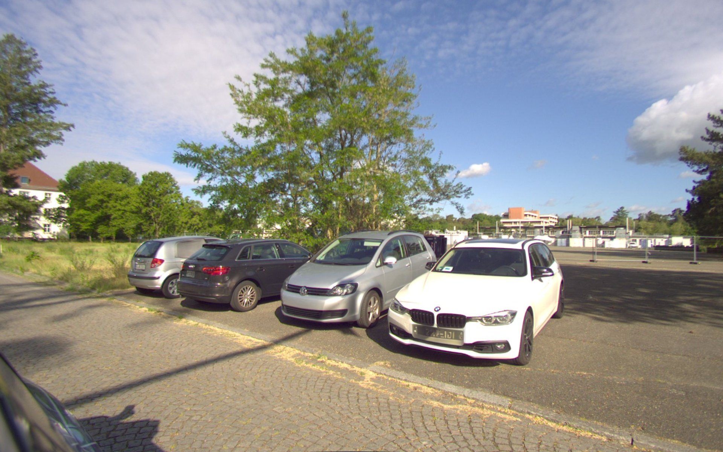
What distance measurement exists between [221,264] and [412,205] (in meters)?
13.6

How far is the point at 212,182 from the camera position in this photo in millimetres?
14247

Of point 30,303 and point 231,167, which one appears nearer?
point 30,303

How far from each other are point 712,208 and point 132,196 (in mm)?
80199

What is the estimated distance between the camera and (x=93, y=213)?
216 ft

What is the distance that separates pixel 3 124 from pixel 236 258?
224ft

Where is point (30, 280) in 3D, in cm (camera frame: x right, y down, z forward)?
(-1175, 197, 1356)

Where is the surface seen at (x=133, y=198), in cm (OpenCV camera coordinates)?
(-3599, -409, 6084)

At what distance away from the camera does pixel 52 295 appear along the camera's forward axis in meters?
9.73

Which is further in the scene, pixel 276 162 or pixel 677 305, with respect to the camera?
pixel 276 162

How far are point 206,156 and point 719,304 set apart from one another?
14.8 meters

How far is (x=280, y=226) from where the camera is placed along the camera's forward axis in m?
12.8

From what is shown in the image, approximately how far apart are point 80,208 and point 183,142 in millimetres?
72790

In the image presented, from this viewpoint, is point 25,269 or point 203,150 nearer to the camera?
point 203,150

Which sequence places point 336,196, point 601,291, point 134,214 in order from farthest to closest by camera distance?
point 134,214
point 336,196
point 601,291

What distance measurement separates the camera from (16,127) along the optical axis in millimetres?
55026

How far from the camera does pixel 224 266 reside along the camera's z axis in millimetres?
7385

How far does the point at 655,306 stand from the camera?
757 cm

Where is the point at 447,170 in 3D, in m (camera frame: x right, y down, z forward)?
(4.63, -2.67, 18.94)

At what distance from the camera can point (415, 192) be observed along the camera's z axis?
58.6 ft

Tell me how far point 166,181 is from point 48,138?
15741 mm

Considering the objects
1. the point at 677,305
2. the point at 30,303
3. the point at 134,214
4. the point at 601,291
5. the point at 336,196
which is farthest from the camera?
the point at 134,214

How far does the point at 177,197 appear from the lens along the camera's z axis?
60116mm
